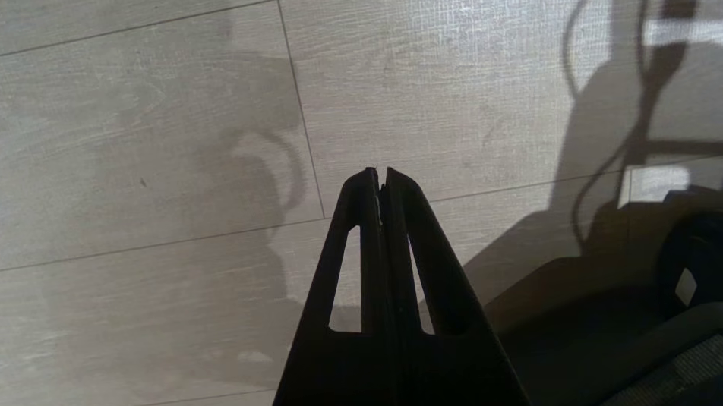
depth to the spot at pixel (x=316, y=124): 44 centimetres.
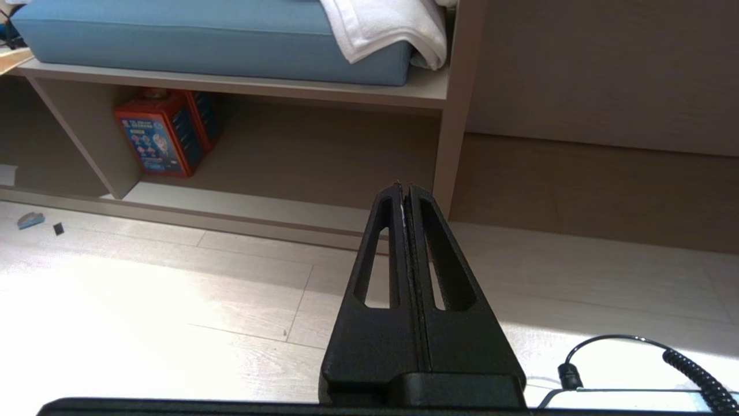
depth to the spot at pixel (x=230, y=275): 89 centimetres.
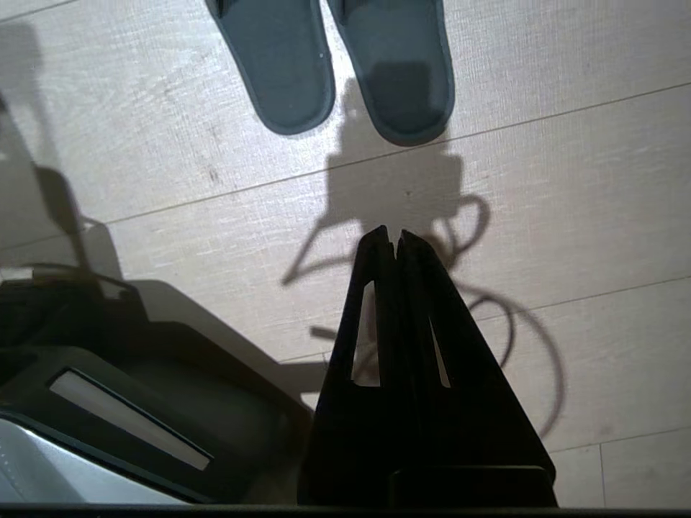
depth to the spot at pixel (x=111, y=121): 45 centimetres.
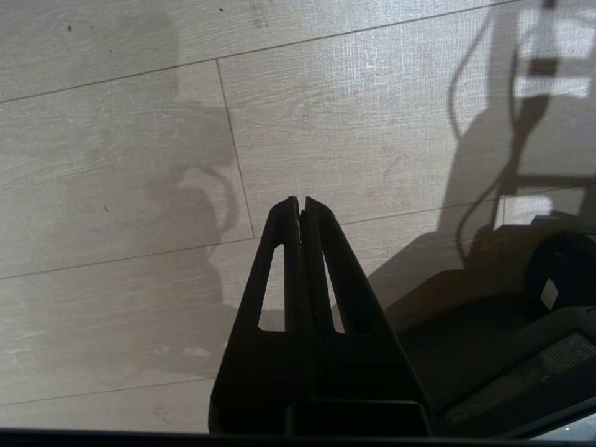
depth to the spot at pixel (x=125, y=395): 56 centimetres.
